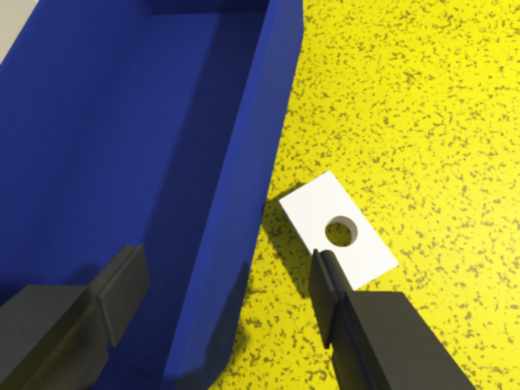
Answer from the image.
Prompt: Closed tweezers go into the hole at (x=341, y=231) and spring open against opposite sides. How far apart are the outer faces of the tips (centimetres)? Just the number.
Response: 1.9

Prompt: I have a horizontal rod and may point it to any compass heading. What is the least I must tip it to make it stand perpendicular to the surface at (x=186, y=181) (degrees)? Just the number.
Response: 90

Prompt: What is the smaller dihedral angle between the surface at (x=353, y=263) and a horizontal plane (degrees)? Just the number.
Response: 0

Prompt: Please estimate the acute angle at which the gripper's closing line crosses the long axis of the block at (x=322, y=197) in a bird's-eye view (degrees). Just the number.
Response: 60

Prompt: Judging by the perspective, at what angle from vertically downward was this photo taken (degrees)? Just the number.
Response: 20

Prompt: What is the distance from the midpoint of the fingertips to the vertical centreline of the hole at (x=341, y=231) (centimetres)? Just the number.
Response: 5.9

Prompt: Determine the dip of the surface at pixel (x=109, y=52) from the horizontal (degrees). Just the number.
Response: 90

